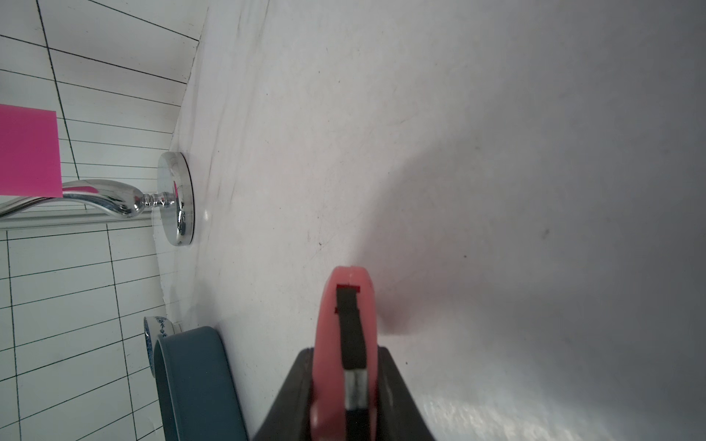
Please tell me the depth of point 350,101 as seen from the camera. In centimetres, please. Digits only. 13.7
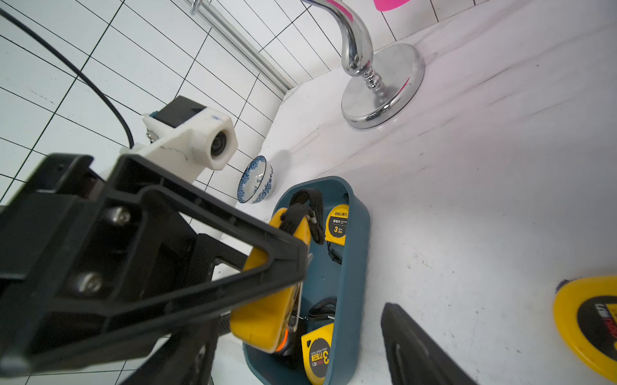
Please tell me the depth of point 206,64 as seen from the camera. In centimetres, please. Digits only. 61.9
